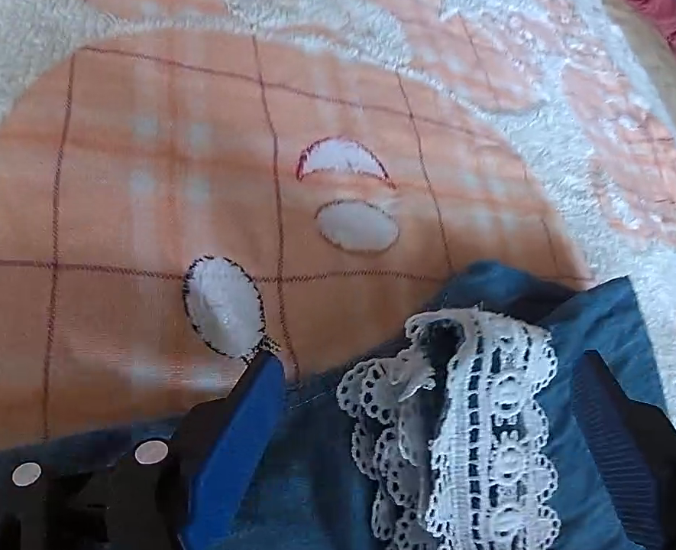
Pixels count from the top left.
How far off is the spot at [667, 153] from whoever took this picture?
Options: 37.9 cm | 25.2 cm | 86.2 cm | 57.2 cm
37.9 cm

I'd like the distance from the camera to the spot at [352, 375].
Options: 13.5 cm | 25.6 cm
13.5 cm

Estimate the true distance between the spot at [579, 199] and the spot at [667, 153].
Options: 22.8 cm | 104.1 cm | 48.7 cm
22.8 cm

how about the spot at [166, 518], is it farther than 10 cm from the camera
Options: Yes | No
No

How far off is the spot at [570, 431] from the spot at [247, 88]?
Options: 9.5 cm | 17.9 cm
17.9 cm

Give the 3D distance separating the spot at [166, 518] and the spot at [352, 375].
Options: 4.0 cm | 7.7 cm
7.7 cm

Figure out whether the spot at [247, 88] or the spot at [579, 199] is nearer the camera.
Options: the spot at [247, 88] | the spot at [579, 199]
the spot at [247, 88]

